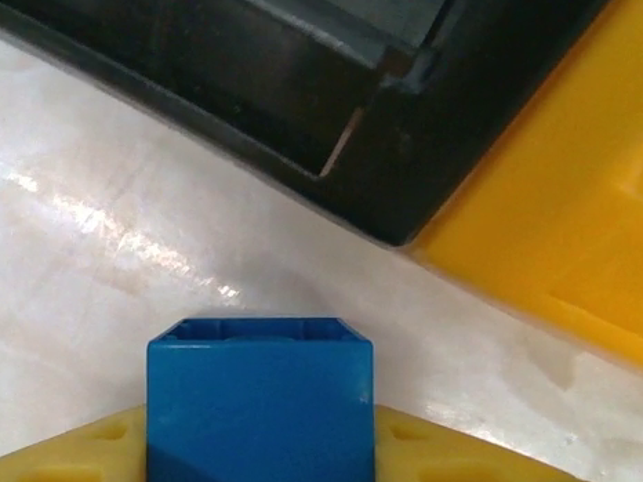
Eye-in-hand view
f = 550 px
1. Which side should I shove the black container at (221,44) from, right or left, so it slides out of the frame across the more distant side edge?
left
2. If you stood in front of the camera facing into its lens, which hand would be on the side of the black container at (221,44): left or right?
right
